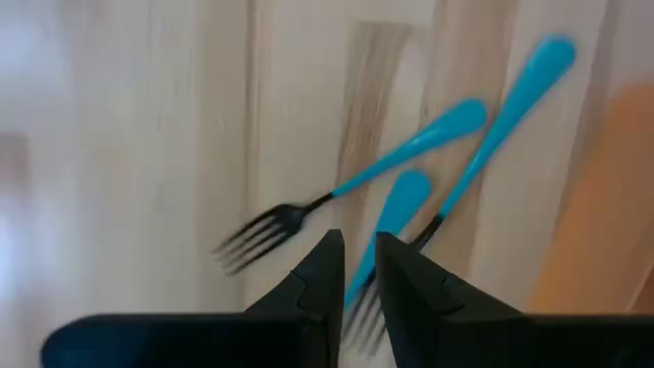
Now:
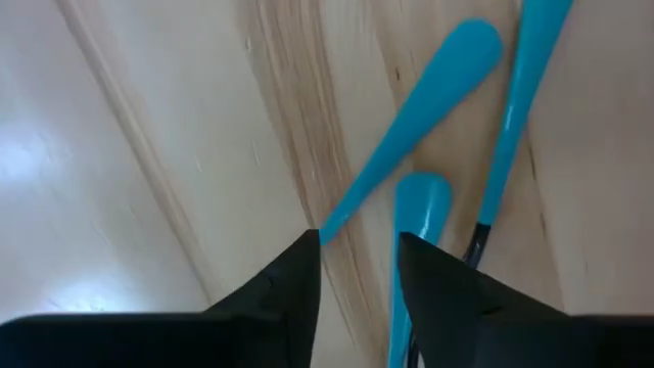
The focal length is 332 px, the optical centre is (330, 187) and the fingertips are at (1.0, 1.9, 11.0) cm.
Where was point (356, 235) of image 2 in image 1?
[362, 194]
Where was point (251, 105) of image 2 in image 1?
[335, 93]
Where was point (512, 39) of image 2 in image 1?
[494, 112]
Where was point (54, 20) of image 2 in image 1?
out of view
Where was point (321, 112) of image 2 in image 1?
[374, 116]
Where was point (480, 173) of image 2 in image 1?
[449, 185]
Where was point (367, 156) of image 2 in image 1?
[388, 151]
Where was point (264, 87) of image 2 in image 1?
[348, 83]
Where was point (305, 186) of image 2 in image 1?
[343, 155]
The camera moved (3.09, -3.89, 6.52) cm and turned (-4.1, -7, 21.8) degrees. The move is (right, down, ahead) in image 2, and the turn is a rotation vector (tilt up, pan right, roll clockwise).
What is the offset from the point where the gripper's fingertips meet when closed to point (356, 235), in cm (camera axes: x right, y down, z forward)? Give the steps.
In image 1: (362, 194)
Lens distortion: small
Corrected for the turn = (362, 194) rotated by (4.1, 7, -21.8) degrees = (399, 150)
Parallax in y = 150 - 235 = -85 px
Pixels from centre = 150 - 187 = -37 px
Depth = (focal length * move down - pixels from centre * move ahead) / parallax = (332 * (-3.89) - (-37) * 6.52) / (-85) = (-1291.48 - (-241.24)) / (-85) = -1050.24 / (-85) = 12.4 cm
Right of the camera = (x - centre x) * depth / focal length = (356 - 330) * 12.4 / 332 = 1.0 cm
Down from the camera = (y - centre y) * depth / focal length = (235 - 187) * 12.4 / 332 = 1.8 cm
Offset = (right, down, depth) - fingertips = (1.0, 1.8, 12.4) - (1.0, 1.9, 11.0) = (0.0, -0.1, 1.4) cm
Is that point where the fingertips would close? maybe
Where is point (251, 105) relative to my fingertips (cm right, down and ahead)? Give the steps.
In image 1: (335, 93)
Lens distortion: small
Corrected for the turn = (335, 93) rotated by (4.1, 7, -21.8) degrees = (335, 64)
Parallax in x = 335 - 251 = 84 px
Pixels from centre = 335 - 330 = 5 px
Depth = (focal length * move right - pixels from centre * move ahead) / parallax = (332 * 3.09 - 5 * 6.52) / 84 = (1025.88 - 32.6) / 84 = 993.28 / 84 = 11.8 cm
Right of the camera = (x - centre x) * depth / focal length = (251 - 330) * 11.8 / 332 = -2.8 cm
Down from the camera = (y - centre y) * depth / focal length = (105 - 187) * 11.8 / 332 = -2.9 cm
Offset = (right, down, depth) - fingertips = (-2.8, -2.9, 11.8) - (1.0, 1.9, 11.0) = (-3.8, -4.8, 0.8) cm
Is that point where the fingertips would close? no
